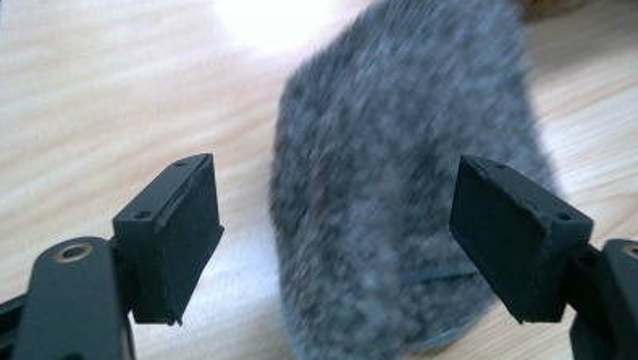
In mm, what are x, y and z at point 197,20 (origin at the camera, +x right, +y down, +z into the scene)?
(-86, -114, 248)

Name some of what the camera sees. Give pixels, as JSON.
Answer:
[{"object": "grey felt cloth", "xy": [399, 189]}]

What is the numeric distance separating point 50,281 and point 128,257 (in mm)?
14

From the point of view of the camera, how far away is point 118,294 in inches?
2.38

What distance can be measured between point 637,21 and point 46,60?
40.2cm

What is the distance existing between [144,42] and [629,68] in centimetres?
31.3

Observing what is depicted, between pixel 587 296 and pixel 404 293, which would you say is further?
pixel 404 293

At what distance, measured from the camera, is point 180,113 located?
0.201 m

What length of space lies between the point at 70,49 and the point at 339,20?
18.4 cm

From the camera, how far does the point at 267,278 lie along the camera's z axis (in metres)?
0.151

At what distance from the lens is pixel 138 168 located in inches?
7.13

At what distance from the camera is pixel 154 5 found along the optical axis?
0.847 feet

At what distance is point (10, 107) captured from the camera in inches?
8.04

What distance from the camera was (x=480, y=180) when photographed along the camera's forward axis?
92 mm

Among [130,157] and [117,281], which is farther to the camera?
[130,157]

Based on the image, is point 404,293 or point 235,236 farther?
point 235,236

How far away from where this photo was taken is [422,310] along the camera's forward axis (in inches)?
5.16

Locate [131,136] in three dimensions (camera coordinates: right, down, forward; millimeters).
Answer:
(-104, -24, 192)
